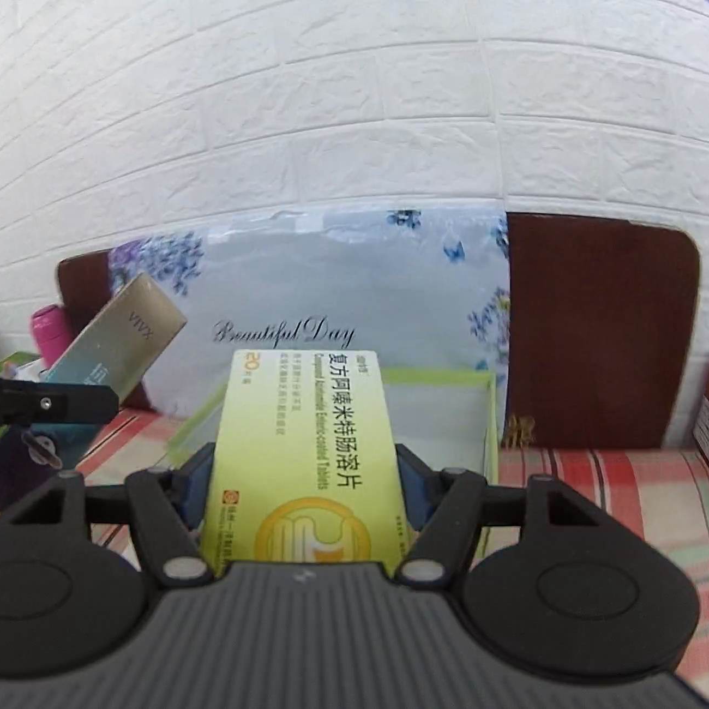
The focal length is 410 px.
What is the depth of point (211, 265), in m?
0.440
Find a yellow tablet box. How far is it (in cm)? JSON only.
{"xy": [302, 453], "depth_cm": 12.7}
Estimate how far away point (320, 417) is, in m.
0.138
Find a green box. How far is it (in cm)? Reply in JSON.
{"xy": [444, 415], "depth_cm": 39.9}
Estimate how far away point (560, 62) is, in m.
0.236
